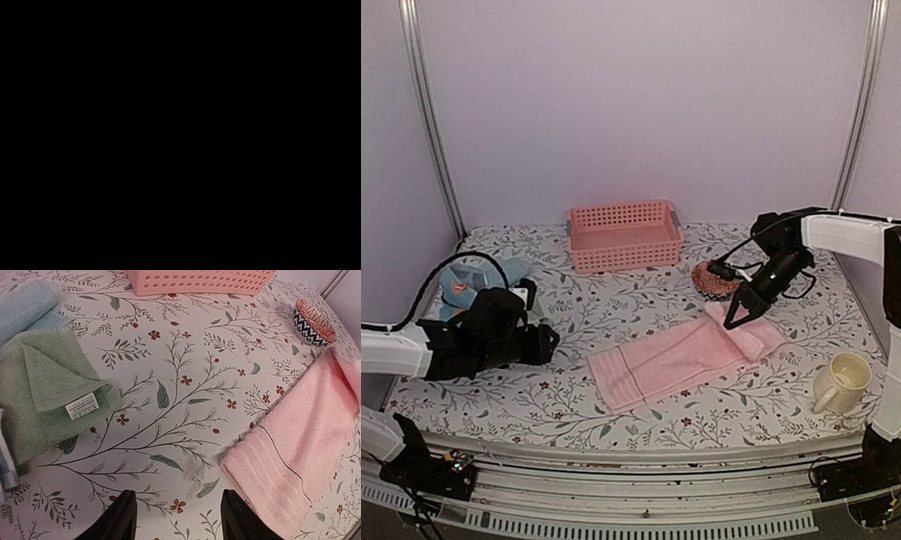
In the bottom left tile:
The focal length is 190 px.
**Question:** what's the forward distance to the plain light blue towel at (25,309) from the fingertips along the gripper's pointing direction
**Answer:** The plain light blue towel at (25,309): 14.4 centimetres.

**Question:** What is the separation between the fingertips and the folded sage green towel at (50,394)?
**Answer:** I'd put it at 15.2 centimetres.

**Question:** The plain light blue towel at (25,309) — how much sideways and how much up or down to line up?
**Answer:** Translate 19.7 centimetres to the left and 12.1 centimetres up.

